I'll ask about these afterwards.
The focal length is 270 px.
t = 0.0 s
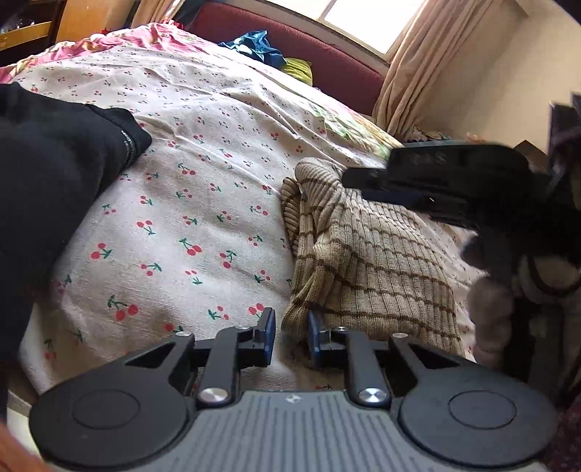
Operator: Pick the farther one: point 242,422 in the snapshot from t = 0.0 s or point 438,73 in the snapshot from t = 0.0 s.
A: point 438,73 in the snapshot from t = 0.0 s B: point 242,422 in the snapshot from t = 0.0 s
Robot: A
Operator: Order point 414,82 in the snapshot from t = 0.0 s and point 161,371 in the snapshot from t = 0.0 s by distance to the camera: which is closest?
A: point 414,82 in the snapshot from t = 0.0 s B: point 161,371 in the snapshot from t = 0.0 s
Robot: B
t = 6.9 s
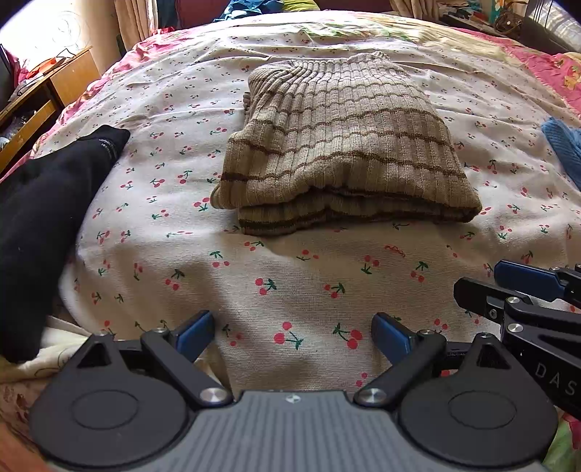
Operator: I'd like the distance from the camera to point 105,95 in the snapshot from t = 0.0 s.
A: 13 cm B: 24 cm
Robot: B
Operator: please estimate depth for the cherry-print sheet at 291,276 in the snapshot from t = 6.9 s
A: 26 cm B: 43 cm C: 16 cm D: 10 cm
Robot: C
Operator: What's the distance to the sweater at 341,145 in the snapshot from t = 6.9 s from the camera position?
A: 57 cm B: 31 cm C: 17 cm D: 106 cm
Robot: C
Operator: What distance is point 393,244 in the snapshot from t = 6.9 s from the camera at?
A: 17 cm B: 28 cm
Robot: A
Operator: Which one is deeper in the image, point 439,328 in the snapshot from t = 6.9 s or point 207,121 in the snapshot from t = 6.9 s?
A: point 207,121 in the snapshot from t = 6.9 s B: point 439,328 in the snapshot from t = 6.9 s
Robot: A
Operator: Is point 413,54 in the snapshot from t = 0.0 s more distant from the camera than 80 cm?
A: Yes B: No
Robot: A
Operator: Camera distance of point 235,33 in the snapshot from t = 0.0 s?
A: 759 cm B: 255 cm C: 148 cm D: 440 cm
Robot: C
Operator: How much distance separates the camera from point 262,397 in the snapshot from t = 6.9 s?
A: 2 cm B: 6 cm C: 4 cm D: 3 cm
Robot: B
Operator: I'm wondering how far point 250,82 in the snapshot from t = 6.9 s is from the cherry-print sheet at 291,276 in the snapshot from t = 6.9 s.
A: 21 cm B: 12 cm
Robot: A
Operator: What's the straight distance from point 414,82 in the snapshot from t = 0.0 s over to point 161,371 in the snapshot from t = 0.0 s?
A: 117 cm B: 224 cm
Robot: B
